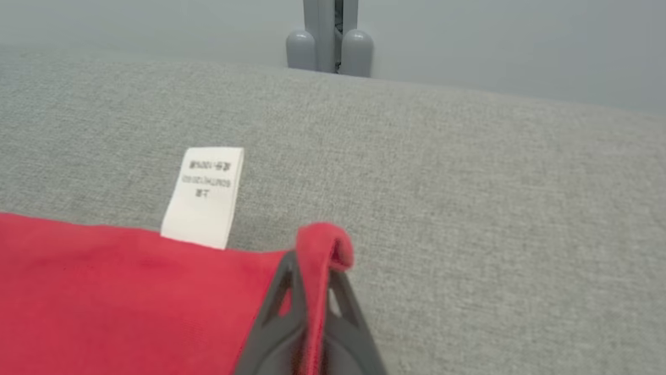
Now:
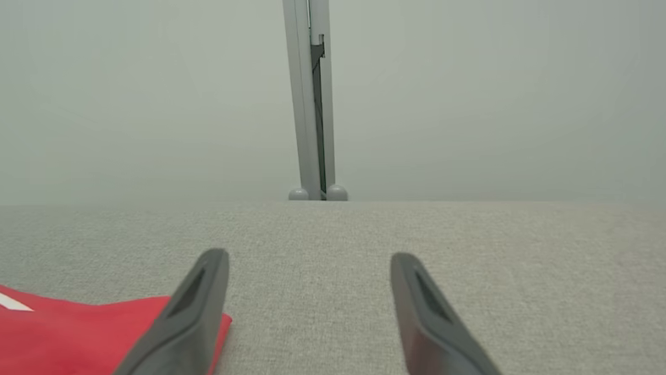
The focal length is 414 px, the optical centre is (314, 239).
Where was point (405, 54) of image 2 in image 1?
out of view
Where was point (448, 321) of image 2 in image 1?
on the gripper
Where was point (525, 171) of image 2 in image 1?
[656, 42]
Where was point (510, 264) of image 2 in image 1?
[660, 324]
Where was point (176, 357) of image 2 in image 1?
on the gripper
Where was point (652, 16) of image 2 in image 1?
out of view
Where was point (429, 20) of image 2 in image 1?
out of view
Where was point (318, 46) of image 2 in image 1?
out of view
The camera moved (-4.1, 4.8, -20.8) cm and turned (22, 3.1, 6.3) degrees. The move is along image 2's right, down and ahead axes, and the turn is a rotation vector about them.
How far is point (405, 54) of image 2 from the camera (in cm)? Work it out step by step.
Match in image 1: out of view, so can't triangulate
Depth by eye ≈ 63.7 cm
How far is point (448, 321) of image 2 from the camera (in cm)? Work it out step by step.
Match in image 1: it moves with the camera, so can't triangulate
Depth by eye ≈ 8.5 cm
